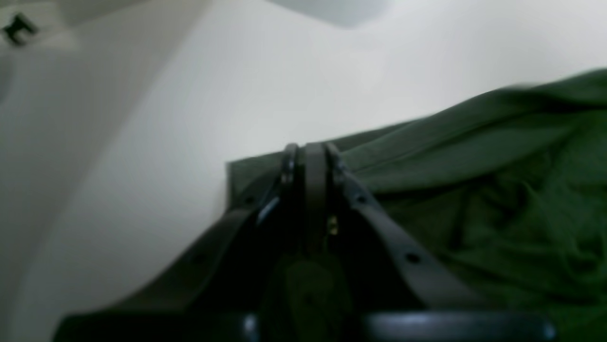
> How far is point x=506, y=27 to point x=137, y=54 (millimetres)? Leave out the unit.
344
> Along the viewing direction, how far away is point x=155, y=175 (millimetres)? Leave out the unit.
230
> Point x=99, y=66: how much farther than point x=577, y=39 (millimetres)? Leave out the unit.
56
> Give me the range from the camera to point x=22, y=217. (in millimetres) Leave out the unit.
238
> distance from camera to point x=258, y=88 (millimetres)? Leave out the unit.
236
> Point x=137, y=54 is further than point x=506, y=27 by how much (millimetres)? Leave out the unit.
43
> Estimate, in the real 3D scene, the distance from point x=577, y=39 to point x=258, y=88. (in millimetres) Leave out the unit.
270
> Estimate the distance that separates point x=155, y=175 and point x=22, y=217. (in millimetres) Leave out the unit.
139
